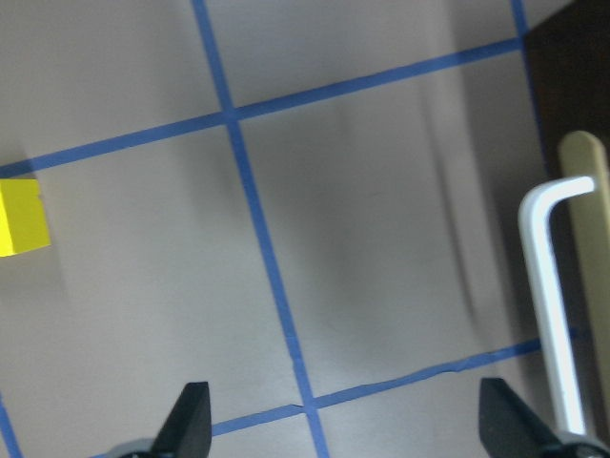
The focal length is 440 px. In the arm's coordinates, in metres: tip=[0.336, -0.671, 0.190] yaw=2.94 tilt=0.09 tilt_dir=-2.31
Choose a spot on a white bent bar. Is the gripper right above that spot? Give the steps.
White bent bar: at (545, 196)
Going straight down, the gripper lands at: (313, 292)
Offset right in the image ~ 0.106 m
Offset up in the image ~ 0.070 m
Image right, in the arm's axes = (cos(yaw), sin(yaw)) = (cos(2.94), sin(2.94)) = (-0.980, 0.200)
Image up, in the arm's axes = (-sin(yaw), cos(yaw)) = (-0.200, -0.980)
Move = offset right * image right + offset up * image up = 0.106 * (-0.980, 0.200) + 0.070 * (-0.200, -0.980) = (-0.118, -0.047) m
Target = tip + move = (0.336, -0.671) + (-0.118, -0.047) = (0.218, -0.718) m
Distance to move = sqrt((-0.118)**2 + (-0.047)**2) = 0.127 m
Lined up (within 0.02 m)? 0.127 >= 0.02, so no
